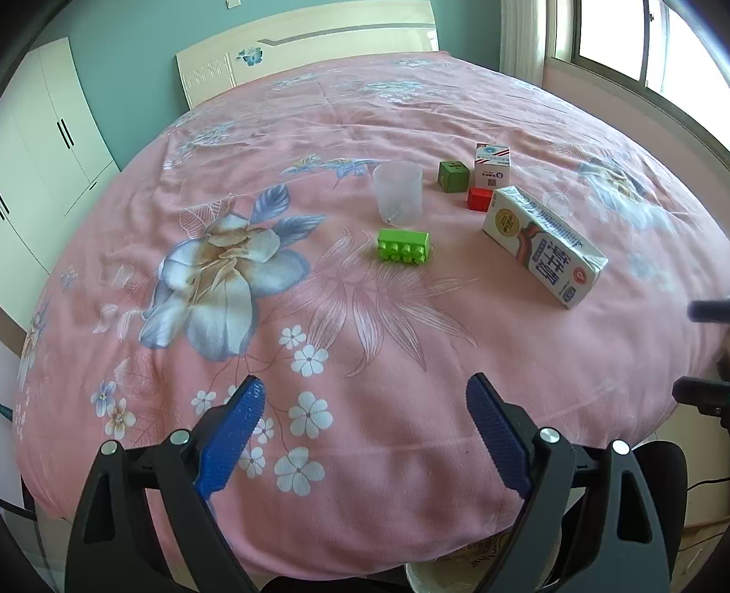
### Tell me the distance from the viewpoint to pixel column 412, row 185.
24.3 centimetres

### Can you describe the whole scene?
A gripper with two dark fingers and blue pads reaches toward a bed with a pink floral cover. On it are a frosted cup, a bright green toy brick, a green cube, a red cube, a small printed box and a longer printed carton. White cabinets stand on the left, and there is a window on the right.

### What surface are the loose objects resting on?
They are on a bed with a pink, flower-patterned cover.

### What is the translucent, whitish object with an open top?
A plastic cup

